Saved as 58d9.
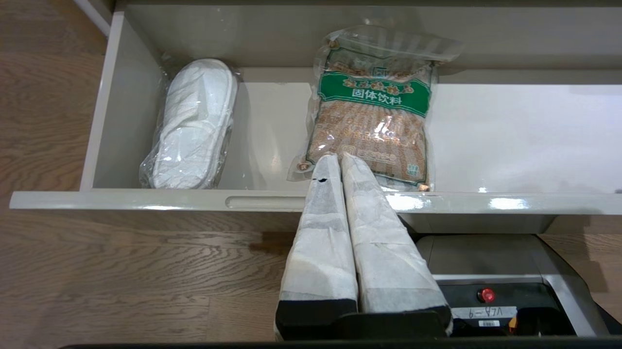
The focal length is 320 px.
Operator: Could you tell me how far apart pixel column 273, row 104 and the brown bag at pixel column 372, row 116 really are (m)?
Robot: Approx. 0.183 meters.
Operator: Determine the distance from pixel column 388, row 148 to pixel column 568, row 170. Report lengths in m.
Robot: Approx. 0.327 meters.
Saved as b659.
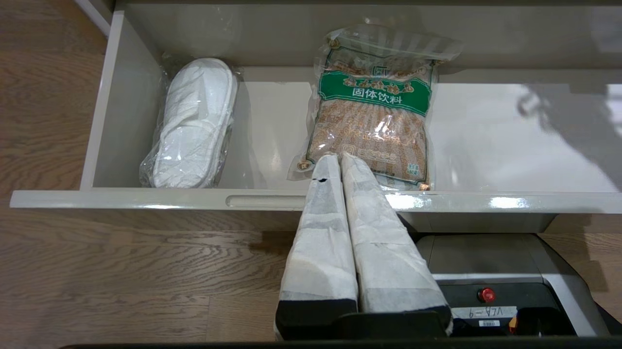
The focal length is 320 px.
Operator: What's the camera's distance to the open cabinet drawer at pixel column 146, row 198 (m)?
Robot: Approx. 0.321 meters.
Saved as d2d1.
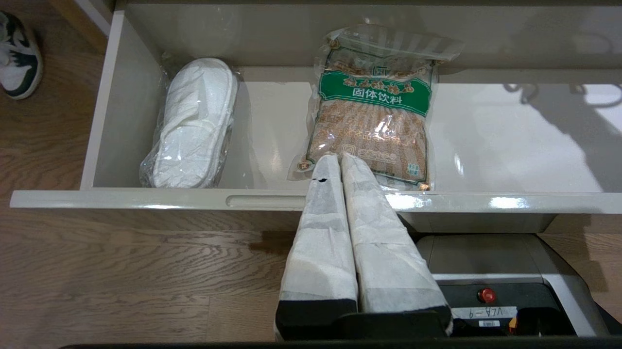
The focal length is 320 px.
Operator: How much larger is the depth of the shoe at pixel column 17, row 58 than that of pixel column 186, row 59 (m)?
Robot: Approx. 0.437 meters.
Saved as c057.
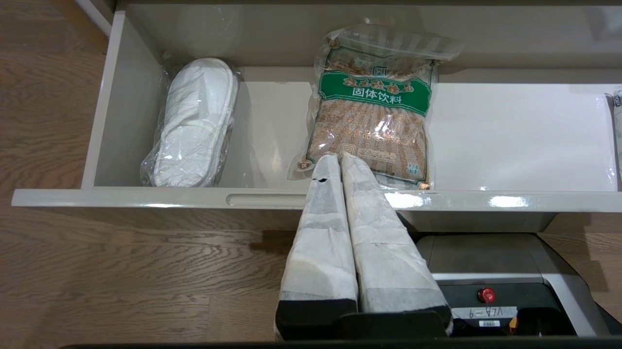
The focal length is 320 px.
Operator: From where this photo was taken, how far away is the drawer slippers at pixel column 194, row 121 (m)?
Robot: Approx. 0.482 meters.
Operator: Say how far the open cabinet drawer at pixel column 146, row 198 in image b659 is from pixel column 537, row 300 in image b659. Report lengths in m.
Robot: Approx. 0.669 meters.
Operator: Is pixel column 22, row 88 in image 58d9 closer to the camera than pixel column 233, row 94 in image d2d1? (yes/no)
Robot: No.
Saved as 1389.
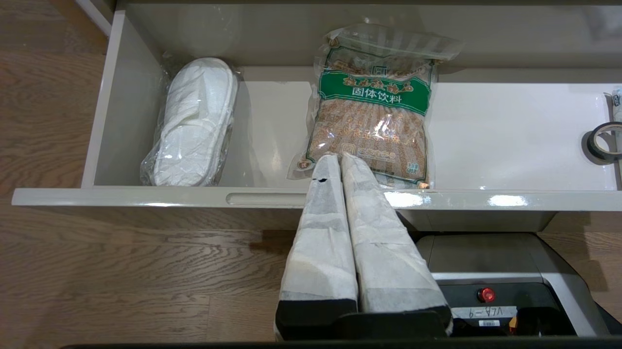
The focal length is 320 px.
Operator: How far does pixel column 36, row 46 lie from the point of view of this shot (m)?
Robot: Approx. 1.075 meters.
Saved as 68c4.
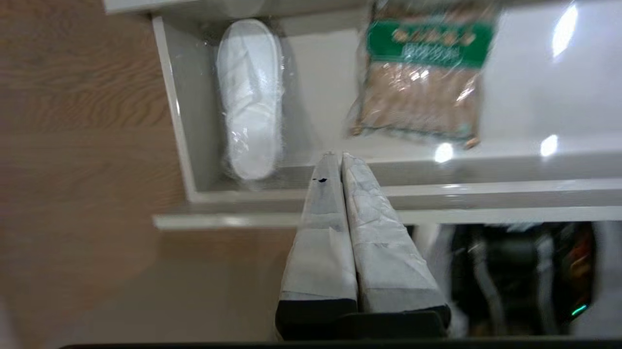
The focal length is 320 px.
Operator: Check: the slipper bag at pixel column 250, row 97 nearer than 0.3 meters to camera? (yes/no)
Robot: No.
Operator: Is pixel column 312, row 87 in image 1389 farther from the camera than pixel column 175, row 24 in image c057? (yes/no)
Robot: Yes.
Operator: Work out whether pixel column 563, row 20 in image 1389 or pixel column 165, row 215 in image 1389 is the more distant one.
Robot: Pixel column 563, row 20 in image 1389.
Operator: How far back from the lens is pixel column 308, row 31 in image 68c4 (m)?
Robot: Approx. 0.557 meters.
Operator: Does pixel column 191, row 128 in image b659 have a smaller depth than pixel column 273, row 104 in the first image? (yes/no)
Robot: Yes.
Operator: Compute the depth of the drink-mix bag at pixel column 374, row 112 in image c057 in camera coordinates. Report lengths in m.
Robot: Approx. 0.516 meters.
